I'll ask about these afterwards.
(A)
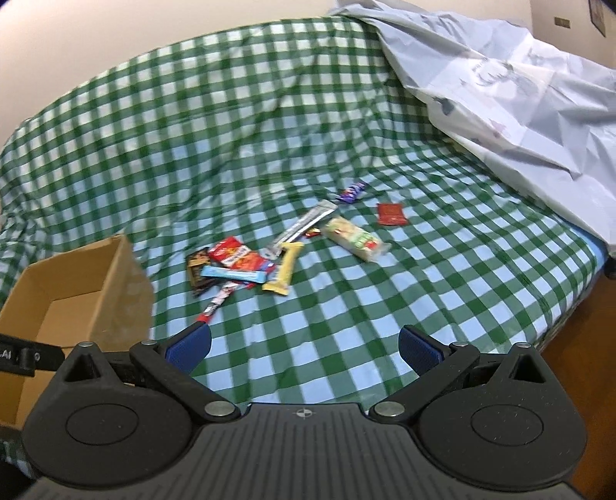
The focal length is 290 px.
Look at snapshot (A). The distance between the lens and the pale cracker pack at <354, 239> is 0.477 meters.
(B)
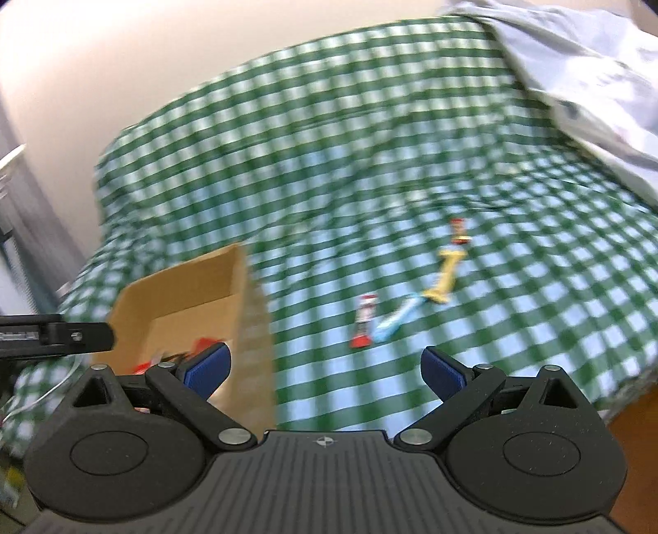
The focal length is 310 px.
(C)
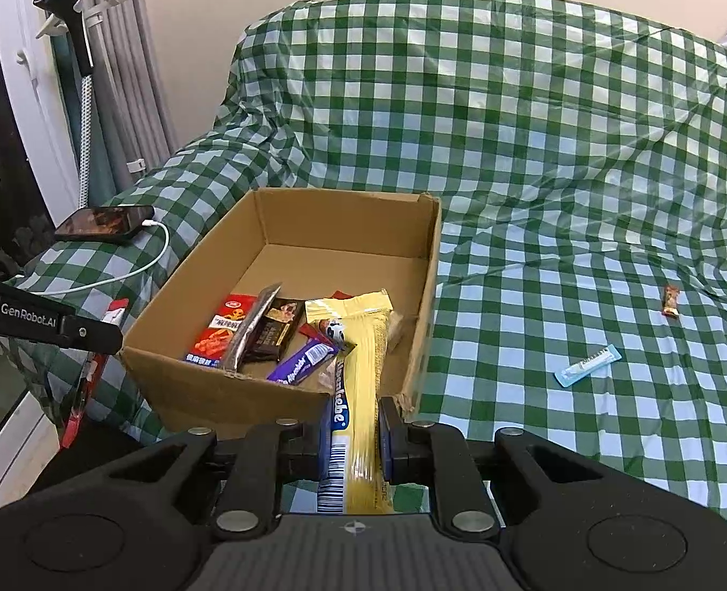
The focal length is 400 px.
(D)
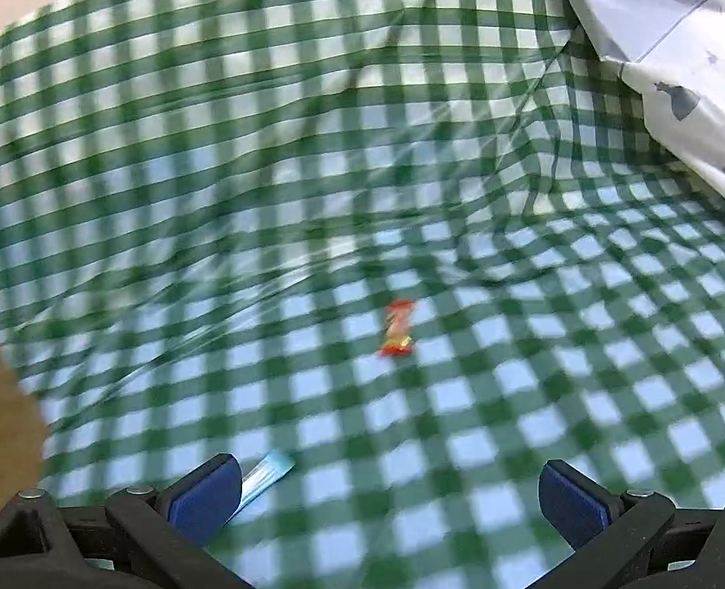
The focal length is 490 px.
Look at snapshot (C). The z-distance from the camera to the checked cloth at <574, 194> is 0.648 meters.
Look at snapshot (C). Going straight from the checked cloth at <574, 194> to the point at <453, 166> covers 0.235 meters.
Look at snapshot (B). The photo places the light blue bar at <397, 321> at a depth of 0.447 meters.
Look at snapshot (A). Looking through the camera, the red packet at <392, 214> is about 0.551 meters away.
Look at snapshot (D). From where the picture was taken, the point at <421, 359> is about 0.443 meters away.
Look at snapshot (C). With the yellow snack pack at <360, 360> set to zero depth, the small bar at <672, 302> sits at 0.344 meters.
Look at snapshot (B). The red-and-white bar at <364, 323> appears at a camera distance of 0.465 meters.
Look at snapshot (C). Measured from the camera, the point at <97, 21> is 0.576 meters away.
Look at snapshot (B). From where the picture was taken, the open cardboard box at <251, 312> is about 0.449 meters away.
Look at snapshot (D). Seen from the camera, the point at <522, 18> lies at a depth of 0.621 meters.
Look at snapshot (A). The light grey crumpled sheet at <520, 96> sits 0.562 meters from the camera.
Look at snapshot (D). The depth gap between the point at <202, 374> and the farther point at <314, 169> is 0.146 meters.
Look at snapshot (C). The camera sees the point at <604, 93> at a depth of 0.579 meters.
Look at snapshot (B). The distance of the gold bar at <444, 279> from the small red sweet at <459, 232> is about 0.141 meters.
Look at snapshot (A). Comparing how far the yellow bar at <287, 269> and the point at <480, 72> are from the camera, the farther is the point at <480, 72>.
